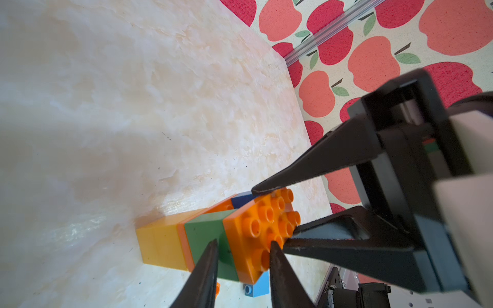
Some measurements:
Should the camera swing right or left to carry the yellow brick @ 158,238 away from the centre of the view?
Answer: Right
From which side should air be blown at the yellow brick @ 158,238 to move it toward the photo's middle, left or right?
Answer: Left
